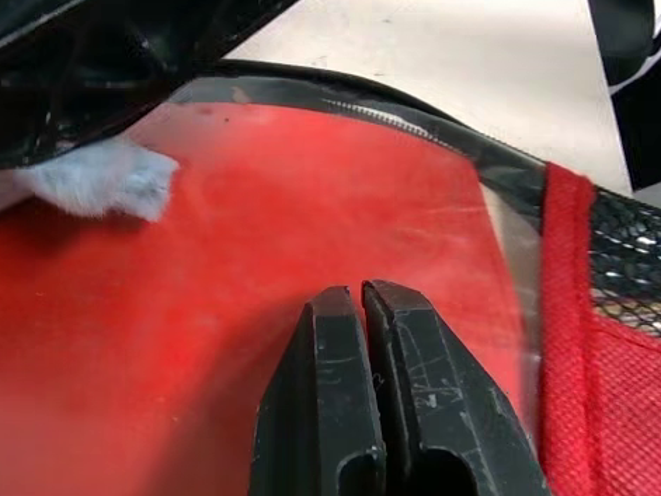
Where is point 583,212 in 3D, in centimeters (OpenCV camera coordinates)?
(6.0, -0.9, 13.4)

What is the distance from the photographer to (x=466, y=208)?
129 mm

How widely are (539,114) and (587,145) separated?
19 mm

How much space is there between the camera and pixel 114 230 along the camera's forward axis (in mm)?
111

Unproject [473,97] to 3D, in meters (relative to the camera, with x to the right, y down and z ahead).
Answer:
(0.048, -0.051, 0.187)

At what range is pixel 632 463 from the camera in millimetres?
95

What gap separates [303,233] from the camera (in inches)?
4.66

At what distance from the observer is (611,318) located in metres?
0.12

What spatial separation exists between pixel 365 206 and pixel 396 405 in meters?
0.06

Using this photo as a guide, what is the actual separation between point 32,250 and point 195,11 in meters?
0.06

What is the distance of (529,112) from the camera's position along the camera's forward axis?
0.615 ft

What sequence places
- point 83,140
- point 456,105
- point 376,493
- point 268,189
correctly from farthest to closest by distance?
point 456,105
point 268,189
point 83,140
point 376,493

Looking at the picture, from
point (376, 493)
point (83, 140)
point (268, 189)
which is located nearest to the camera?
point (376, 493)

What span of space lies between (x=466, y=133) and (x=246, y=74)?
0.06 meters

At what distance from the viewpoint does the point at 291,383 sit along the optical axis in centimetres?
7.2

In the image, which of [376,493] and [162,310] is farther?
[162,310]

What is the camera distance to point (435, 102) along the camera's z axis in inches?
7.14

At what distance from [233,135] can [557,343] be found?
8.5cm

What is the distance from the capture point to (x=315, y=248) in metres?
0.12

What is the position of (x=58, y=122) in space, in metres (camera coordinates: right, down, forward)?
(-0.041, -0.019, 0.080)

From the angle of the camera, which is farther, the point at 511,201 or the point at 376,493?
the point at 511,201

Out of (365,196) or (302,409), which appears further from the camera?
(365,196)

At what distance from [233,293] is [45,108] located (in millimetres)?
48
